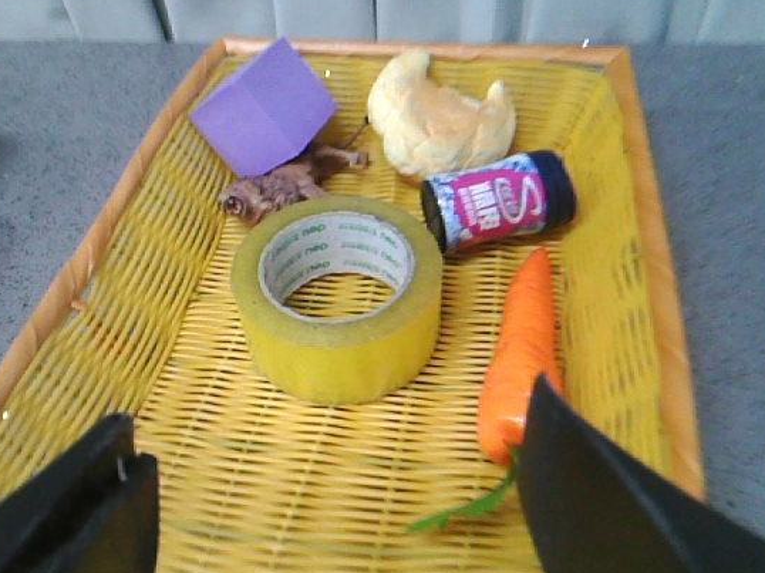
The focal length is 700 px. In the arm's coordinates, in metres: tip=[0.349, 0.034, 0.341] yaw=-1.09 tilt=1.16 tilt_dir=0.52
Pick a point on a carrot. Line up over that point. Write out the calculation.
Carrot: at (522, 347)
Spot straight below the gripper: below the image
Offset right in the image ≈ 0.077 m
Offset up in the image ≈ 0.152 m
Image right, in the arm's axes = (cos(yaw), sin(yaw)) = (cos(-1.09), sin(-1.09)) = (0.462, -0.887)
Image up, in the arm's axes = (-sin(yaw), cos(yaw)) = (0.887, 0.462)
Move = offset right × image right + offset up × image up = 0.077 × (0.462, -0.887) + 0.152 × (0.887, 0.462) = (0.170, 0.002) m
Goal = tip + move = (0.349, 0.034) + (0.170, 0.002) = (0.519, 0.036) m
Distance to move = √(0.170² + 0.002²) = 0.170 m
Lined up already (within 0.02 m)? 0.170 ≥ 0.02, so no
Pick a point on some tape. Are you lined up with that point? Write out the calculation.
Tape: at (337, 299)
Spot straight below the gripper: below the image
Offset right in the image ≈ -0.014 m
Offset up in the image ≈ 0.225 m
Image right, in the arm's axes = (cos(yaw), sin(yaw)) = (cos(-1.09), sin(-1.09)) = (0.462, -0.887)
Image up, in the arm's axes = (-sin(yaw), cos(yaw)) = (0.887, 0.462)
Move = offset right × image right + offset up × image up = -0.014 × (0.462, -0.887) + 0.225 × (0.887, 0.462) = (0.193, 0.116) m
Goal = tip + move = (0.349, 0.034) + (0.193, 0.116) = (0.542, 0.150) m
Distance to move = √(0.193² + 0.116²) = 0.225 m
Lined up (within 0.02 m)? 0.225 ≥ 0.02, so no
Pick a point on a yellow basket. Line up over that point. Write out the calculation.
Yellow basket: at (83, 262)
Spot straight below the gripper: below the image
Offset right in the image ≈ -0.146 m
Offset up in the image ≈ 0.213 m
Image right, in the arm's axes = (cos(yaw), sin(yaw)) = (cos(-1.09), sin(-1.09)) = (0.462, -0.887)
Image up, in the arm's axes = (-sin(yaw), cos(yaw)) = (0.887, 0.462)
Move = offset right × image right + offset up × image up = -0.146 × (0.462, -0.887) + 0.213 × (0.887, 0.462) = (0.121, 0.228) m
Goal = tip + move = (0.349, 0.034) + (0.121, 0.228) = (0.470, 0.262) m
Distance to move = √(0.121² + 0.228²) = 0.258 m
Lined up already (within 0.02 m)? 0.258 ≥ 0.02, so no
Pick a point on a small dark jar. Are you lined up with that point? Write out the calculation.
Small dark jar: at (501, 201)
Spot straight below the gripper: below the image
Offset right in the image ≈ 0.084 m
Offset up in the image ≈ 0.248 m
Image right, in the arm's axes = (cos(yaw), sin(yaw)) = (cos(-1.09), sin(-1.09)) = (0.462, -0.887)
Image up, in the arm's axes = (-sin(yaw), cos(yaw)) = (0.887, 0.462)
Move = offset right × image right + offset up × image up = 0.084 × (0.462, -0.887) + 0.248 × (0.887, 0.462) = (0.259, 0.040) m
Goal = tip + move = (0.349, 0.034) + (0.259, 0.040) = (0.608, 0.074) m
Distance to move = √(0.259² + 0.040²) = 0.262 m
Lined up (within 0.02 m)? 0.262 ≥ 0.02, so no
